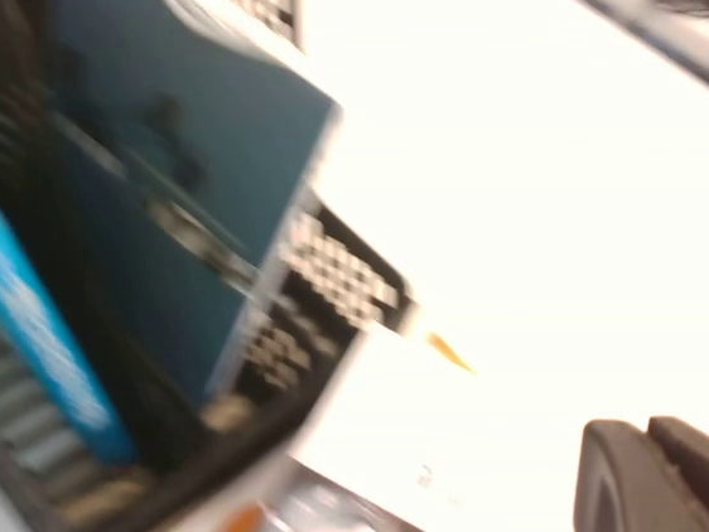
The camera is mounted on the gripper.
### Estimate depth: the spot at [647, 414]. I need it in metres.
0.618

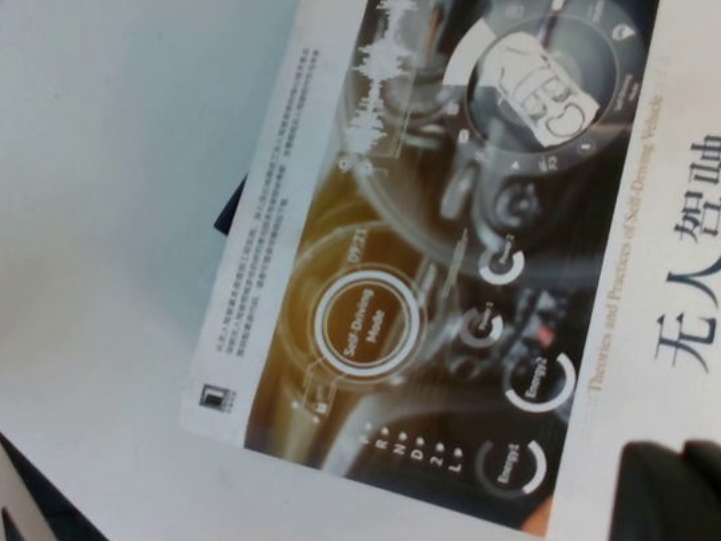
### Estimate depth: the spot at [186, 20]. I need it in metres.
0.506

